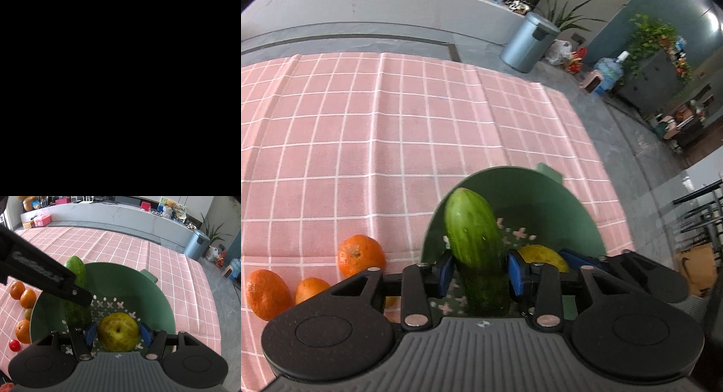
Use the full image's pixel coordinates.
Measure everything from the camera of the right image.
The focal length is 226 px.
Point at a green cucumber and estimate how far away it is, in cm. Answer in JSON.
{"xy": [474, 241], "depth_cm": 12.9}
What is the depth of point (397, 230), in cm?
21.2
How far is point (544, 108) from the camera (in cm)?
43.4
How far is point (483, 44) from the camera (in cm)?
131.7
